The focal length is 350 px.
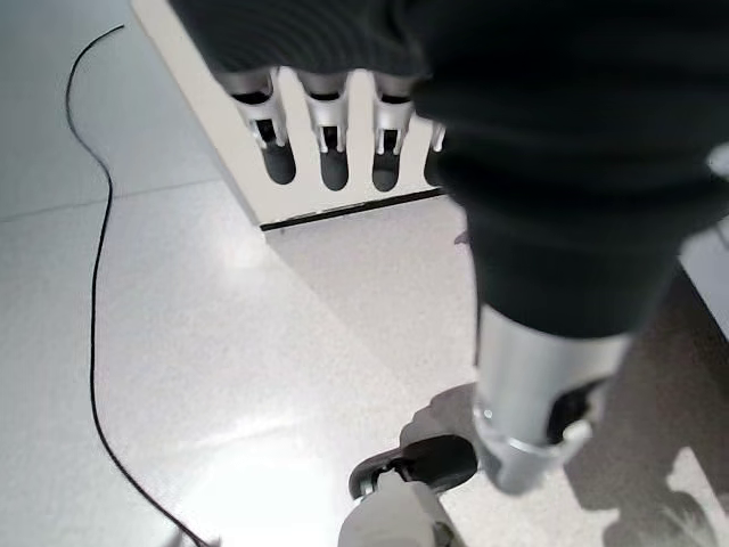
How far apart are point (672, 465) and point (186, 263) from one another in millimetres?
884

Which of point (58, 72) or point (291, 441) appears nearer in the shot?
point (291, 441)

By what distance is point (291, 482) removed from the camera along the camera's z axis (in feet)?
1.788

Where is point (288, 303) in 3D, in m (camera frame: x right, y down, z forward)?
(-0.131, 0.007, 0.649)

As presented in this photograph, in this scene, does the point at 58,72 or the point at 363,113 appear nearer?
the point at 363,113

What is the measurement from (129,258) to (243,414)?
39.9cm

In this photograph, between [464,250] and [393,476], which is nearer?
[393,476]

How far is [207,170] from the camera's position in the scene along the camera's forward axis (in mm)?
771

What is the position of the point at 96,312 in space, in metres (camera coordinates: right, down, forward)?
(-0.495, 0.025, 0.666)

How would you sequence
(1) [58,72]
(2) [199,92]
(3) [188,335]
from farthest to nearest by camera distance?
1. (1) [58,72]
2. (3) [188,335]
3. (2) [199,92]

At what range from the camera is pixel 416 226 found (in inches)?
27.32

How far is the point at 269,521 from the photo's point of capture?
52.8cm

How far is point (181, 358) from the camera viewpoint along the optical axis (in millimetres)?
625

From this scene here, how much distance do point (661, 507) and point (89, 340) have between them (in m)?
0.968

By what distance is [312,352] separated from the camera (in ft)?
2.016

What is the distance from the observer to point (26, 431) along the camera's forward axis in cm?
59.8

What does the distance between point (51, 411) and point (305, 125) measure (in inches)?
25.25

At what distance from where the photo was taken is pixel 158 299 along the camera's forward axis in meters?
0.668

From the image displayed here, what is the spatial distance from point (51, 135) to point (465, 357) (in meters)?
1.060

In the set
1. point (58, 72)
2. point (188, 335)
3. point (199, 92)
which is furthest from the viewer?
point (58, 72)

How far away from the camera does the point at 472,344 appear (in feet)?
1.987

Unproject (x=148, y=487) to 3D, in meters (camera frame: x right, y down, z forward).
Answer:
(-0.332, 0.296, 0.557)

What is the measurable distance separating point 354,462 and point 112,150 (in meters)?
0.853
